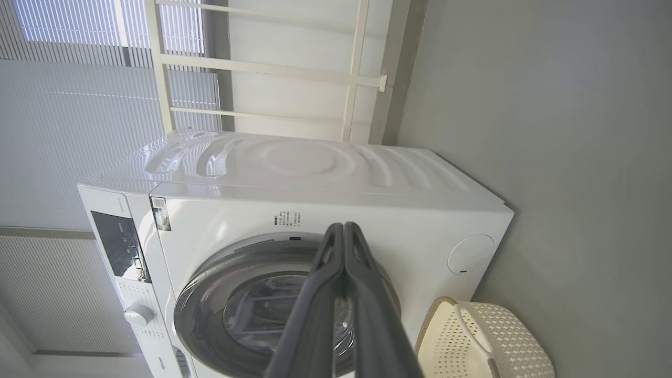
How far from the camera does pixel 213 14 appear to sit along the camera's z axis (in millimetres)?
983

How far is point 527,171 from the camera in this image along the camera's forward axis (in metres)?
0.509

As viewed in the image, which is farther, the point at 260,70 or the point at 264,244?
the point at 260,70

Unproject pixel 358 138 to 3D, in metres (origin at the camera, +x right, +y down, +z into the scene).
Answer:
(0.107, -0.247, 1.281)

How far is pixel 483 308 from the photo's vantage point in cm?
45.0

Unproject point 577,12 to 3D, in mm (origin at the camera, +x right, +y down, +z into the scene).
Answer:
(399, -292, 402)

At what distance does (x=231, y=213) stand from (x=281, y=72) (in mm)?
836

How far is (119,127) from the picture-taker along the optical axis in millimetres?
1141

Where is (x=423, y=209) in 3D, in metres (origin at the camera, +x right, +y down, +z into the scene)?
(0.160, 0.039, 0.472)

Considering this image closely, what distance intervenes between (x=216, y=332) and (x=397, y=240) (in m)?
0.402

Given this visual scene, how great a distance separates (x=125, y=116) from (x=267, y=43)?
2.391 ft

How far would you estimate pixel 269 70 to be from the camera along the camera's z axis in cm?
105.9

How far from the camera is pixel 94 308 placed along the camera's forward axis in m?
1.570

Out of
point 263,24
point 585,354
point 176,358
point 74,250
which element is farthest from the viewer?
point 74,250

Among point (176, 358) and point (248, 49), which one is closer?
point (176, 358)

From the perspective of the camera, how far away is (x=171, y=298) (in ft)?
1.614

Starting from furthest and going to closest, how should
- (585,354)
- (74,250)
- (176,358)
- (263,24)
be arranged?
(74,250), (263,24), (176,358), (585,354)

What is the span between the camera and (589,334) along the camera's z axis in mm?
373

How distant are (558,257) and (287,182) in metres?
0.495

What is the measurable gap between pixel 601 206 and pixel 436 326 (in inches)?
15.44

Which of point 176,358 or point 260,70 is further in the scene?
point 260,70

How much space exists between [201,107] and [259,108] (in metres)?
0.252

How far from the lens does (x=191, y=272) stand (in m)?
0.463
